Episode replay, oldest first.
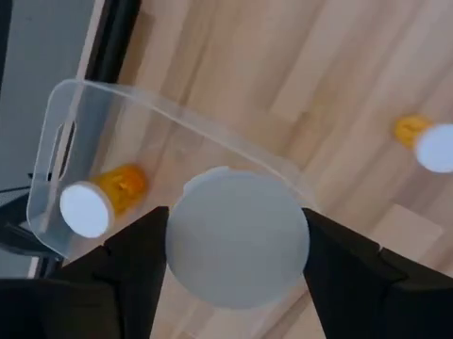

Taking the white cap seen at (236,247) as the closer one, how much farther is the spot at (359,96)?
roughly 130 millimetres

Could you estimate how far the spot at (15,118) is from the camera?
roughly 1297 millimetres

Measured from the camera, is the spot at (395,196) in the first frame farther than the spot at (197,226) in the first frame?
yes

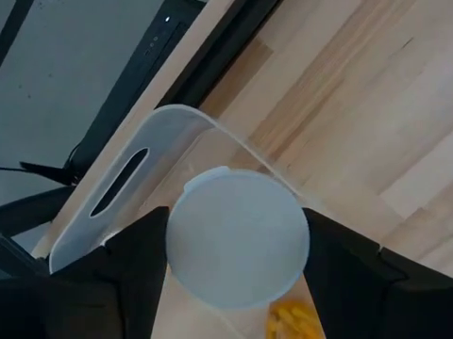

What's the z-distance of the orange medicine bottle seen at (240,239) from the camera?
roughly 94 millimetres

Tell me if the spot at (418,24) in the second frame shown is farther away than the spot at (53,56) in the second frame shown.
no

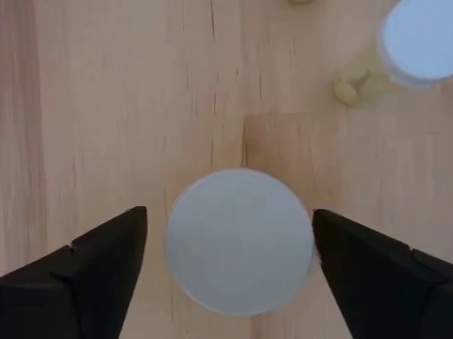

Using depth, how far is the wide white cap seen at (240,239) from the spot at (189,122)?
roughly 85 millimetres

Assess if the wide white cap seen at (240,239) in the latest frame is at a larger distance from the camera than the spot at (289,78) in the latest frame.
no

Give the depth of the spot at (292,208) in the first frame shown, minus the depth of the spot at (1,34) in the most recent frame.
-69 millimetres

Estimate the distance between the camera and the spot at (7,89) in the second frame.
roughly 1210 millimetres

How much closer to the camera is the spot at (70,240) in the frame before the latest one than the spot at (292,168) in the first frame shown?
77 millimetres

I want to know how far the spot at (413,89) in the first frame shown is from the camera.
roughly 215 millimetres

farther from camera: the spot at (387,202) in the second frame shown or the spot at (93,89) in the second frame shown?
the spot at (93,89) in the second frame shown

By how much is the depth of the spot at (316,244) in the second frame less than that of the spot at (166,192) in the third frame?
72 millimetres

